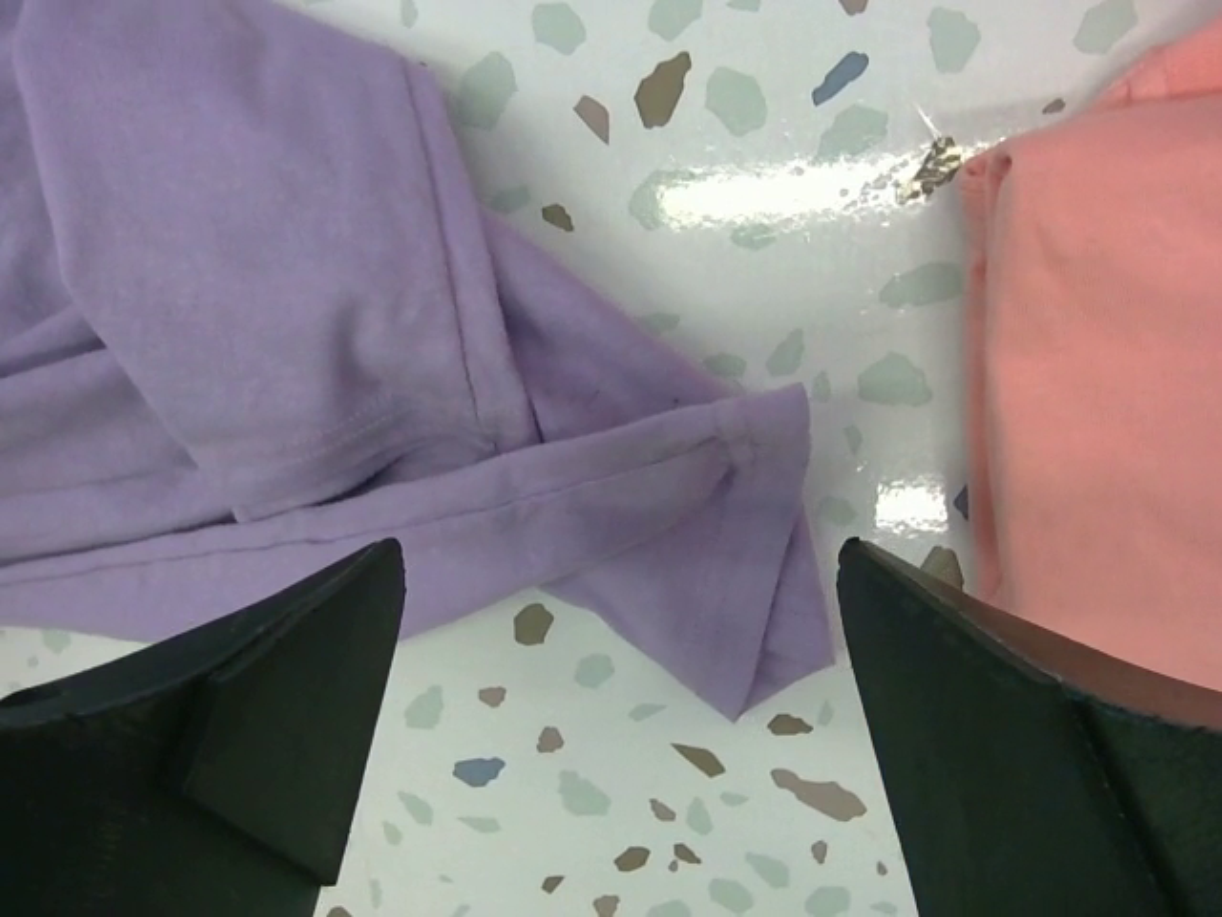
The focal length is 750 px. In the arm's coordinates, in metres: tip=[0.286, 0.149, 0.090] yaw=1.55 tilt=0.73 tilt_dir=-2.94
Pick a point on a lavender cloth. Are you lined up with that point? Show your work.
Lavender cloth: pixel (281, 358)
Spot straight below the gripper: (657, 510)
Offset right in the picture ≈ -0.091 m
Offset up in the picture ≈ 0.039 m
Picture right, in the arm's axes = (cos(yaw), sin(yaw)) = (cos(1.55), sin(1.55)) = (0.021, 1.000)
Picture up, in the arm's axes = (-sin(yaw), cos(yaw)) = (-1.000, 0.021)
Move = offset right × picture right + offset up × picture up = -0.091 × (0.021, 1.000) + 0.039 × (-1.000, 0.021) = (-0.041, -0.090) m
Target = tip + move = (0.286, 0.149) + (-0.041, -0.090) = (0.245, 0.059) m
Distance to move = √((-0.041)² + (-0.090)²) = 0.099 m
Lined up (within 0.02 m)? 0.099 ≥ 0.02, so no
